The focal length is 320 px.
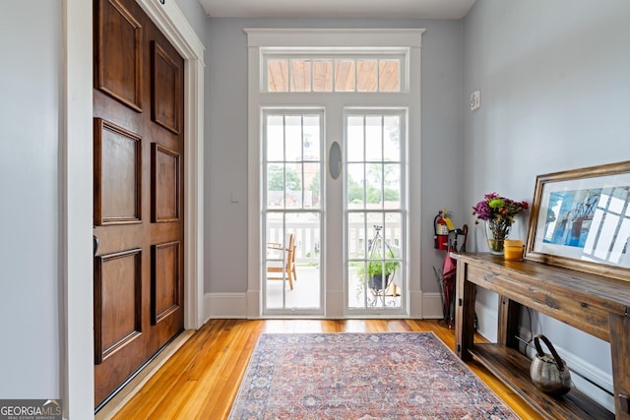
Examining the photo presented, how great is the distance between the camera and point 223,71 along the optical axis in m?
2.96

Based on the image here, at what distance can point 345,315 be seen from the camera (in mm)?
3006

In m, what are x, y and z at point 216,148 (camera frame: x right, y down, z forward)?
(-0.93, -0.58, 2.96)

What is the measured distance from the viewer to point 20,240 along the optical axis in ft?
3.51

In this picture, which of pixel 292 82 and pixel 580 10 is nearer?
pixel 580 10

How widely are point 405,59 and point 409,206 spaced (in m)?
1.41

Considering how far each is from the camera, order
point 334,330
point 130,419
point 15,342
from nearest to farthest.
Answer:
1. point 15,342
2. point 130,419
3. point 334,330

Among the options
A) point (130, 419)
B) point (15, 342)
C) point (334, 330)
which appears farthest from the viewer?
point (334, 330)

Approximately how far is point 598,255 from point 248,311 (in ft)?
8.40

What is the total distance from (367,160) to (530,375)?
2.02 metres

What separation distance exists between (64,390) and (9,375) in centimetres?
29

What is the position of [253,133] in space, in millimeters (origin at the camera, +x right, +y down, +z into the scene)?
(-575, -718, 2955)

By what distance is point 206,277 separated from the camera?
2949mm

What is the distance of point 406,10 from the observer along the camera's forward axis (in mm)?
2852

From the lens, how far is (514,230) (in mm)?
2217

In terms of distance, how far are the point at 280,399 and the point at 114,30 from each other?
2.16m

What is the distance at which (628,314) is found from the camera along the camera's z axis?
1028 millimetres

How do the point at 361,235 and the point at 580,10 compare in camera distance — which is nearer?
the point at 580,10

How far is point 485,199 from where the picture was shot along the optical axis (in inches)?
90.2

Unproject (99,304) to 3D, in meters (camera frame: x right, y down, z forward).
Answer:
(-1.06, 0.47, 1.56)

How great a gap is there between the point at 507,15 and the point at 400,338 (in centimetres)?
256

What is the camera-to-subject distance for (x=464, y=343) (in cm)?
211
